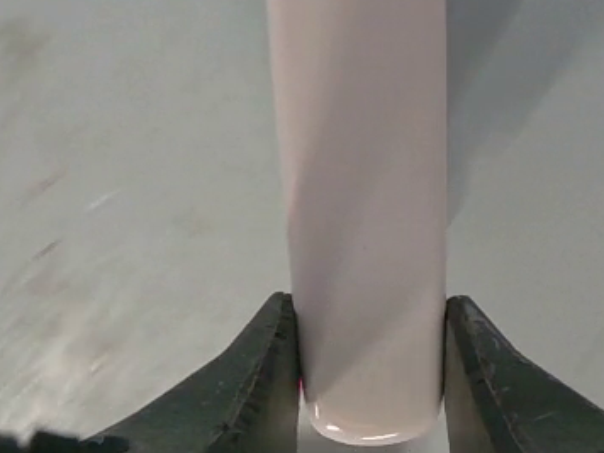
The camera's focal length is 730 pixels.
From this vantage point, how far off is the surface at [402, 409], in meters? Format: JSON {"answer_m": 0.141}
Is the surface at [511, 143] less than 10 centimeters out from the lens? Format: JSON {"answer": false}
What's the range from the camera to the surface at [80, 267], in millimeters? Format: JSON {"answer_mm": 197}
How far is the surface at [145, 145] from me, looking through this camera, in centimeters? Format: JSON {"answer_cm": 17.8}
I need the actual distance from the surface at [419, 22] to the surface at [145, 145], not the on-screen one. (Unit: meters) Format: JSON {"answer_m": 0.089}
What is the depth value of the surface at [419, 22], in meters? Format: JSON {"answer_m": 0.109}
